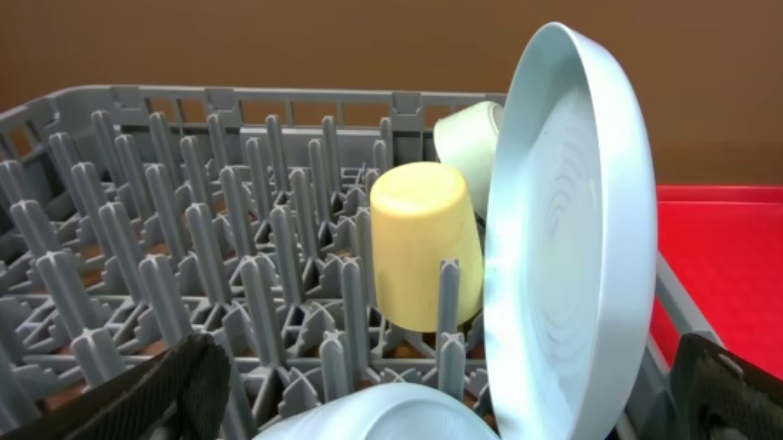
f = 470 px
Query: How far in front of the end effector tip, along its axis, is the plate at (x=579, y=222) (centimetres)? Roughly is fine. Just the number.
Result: 12
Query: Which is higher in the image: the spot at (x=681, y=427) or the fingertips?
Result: the fingertips
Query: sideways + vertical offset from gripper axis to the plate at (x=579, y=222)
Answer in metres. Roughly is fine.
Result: 0.06 right and 0.04 down
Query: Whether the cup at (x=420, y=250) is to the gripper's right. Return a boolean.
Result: false
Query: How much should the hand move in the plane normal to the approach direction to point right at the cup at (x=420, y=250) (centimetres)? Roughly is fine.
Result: 2 left and 7 down
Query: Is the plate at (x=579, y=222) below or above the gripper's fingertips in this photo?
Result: above
